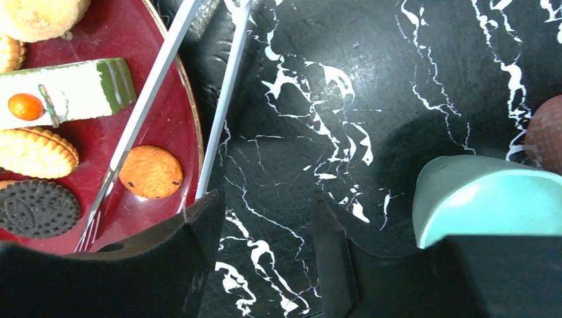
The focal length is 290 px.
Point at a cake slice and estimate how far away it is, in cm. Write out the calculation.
Location: (88, 87)
Opposite edges: (62, 65), (69, 120)
Apparent size = sqrt((69 - 62)**2 + (120 - 65)**2) = 55 px
True size ~ 2.7 cm
Depth = focal length * true size / apparent size = 290 * 2.7 / 55 = 14.2 cm
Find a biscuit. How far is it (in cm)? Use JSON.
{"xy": [151, 175], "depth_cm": 19.9}
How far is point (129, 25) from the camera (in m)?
0.16
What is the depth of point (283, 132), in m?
0.20
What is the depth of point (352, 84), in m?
0.18
